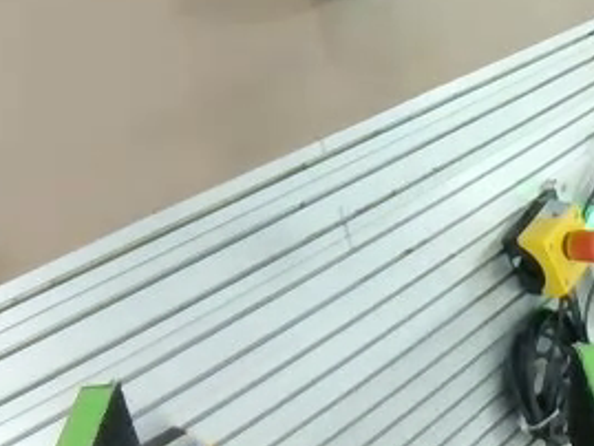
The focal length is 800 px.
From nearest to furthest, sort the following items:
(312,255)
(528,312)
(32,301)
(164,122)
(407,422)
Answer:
(164,122) < (32,301) < (312,255) < (407,422) < (528,312)

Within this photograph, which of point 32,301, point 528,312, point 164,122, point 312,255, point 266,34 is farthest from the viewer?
point 528,312

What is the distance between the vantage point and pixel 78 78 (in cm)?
41.3

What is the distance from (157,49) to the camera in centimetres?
44.0

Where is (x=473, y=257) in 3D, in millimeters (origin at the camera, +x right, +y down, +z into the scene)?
(183, 37, 825)

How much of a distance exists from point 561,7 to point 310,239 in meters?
0.30

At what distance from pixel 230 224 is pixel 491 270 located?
1.088 ft

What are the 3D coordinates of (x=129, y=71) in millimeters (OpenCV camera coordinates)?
(-93, -82, 432)

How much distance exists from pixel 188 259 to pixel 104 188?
20.6 centimetres

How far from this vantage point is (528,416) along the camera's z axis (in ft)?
2.81

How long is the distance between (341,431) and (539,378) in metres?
0.27

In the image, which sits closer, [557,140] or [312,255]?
[312,255]

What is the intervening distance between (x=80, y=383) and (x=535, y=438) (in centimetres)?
56.5

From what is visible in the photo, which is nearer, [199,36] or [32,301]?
[199,36]

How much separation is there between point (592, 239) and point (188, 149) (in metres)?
0.51

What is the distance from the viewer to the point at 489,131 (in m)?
0.83

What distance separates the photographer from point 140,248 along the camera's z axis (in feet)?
1.97

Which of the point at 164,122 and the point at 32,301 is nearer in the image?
the point at 164,122

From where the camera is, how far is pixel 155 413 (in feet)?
2.02

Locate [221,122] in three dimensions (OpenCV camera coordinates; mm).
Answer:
(-44, -59, 469)

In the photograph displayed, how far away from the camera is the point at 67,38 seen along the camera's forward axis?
407 millimetres

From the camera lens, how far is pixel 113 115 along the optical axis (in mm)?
427

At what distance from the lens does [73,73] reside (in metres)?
0.41
